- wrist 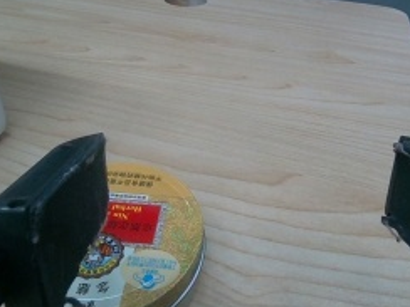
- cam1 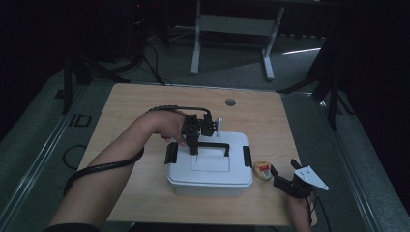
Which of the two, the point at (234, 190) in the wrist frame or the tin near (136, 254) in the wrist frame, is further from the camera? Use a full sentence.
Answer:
Of the point at (234, 190) in the wrist frame and the tin near (136, 254) in the wrist frame, the one sitting further away is the point at (234, 190) in the wrist frame.
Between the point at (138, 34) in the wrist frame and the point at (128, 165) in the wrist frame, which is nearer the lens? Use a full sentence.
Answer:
Between the point at (128, 165) in the wrist frame and the point at (138, 34) in the wrist frame, the one closer to the camera is the point at (128, 165) in the wrist frame.
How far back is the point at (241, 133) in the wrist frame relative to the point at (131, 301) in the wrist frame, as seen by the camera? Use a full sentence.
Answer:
The front-to-back separation from the point at (131, 301) in the wrist frame back to the point at (241, 133) in the wrist frame is 10.8 centimetres.
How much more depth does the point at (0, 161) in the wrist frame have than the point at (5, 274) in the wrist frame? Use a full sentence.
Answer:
Subtracting the depth of the point at (5, 274) in the wrist frame from that of the point at (0, 161) in the wrist frame gives 12.8 centimetres.
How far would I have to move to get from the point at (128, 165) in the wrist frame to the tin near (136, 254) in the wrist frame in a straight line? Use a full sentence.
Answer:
Measured point to point, the point at (128, 165) in the wrist frame and the tin near (136, 254) in the wrist frame are 4.7 centimetres apart.
